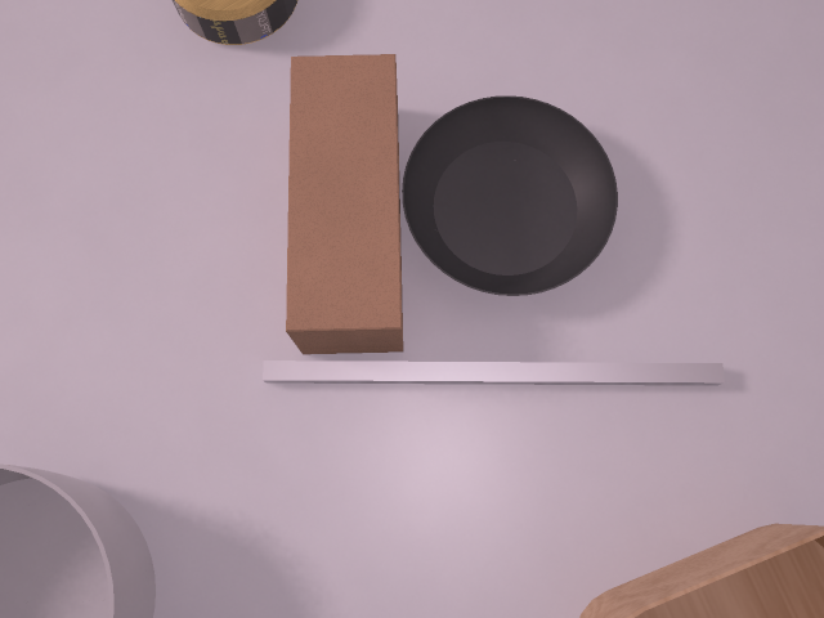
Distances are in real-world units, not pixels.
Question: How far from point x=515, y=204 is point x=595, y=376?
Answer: 12 cm

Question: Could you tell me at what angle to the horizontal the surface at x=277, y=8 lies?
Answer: 89 deg

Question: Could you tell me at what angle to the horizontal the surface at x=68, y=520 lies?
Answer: 0 deg

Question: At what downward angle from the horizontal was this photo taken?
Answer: 75 deg

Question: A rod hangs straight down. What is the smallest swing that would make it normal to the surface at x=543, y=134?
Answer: 46 deg

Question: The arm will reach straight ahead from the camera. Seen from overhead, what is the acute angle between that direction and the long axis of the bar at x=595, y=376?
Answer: 89 deg

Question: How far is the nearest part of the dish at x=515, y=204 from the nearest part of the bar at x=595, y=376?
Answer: 4 cm

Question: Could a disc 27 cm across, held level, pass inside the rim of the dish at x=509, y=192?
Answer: nope

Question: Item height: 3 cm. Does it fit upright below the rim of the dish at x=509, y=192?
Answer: nope

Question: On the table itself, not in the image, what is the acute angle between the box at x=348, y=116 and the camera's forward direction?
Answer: 1 deg

